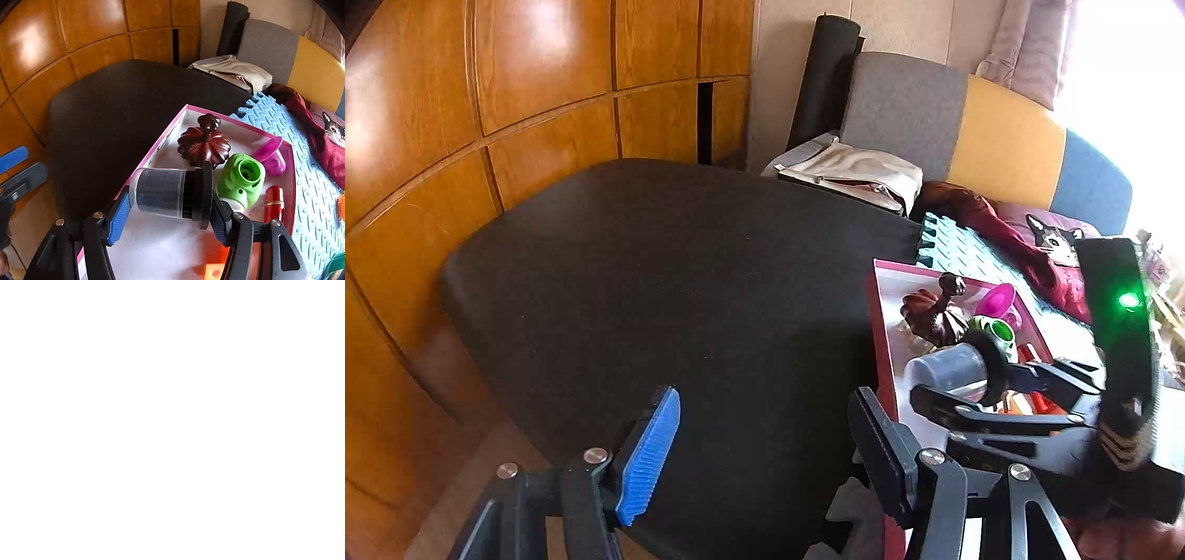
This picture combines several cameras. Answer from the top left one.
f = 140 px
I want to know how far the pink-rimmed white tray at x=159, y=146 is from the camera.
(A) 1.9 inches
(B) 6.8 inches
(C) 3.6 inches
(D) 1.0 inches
B
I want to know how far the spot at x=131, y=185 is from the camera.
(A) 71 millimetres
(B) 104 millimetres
B
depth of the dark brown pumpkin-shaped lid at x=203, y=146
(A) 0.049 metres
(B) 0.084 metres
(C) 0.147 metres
C
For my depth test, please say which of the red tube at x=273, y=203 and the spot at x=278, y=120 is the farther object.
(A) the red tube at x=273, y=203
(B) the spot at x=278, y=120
B
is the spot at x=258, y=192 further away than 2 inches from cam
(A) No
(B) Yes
B
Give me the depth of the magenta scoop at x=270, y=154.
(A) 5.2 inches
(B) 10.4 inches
A
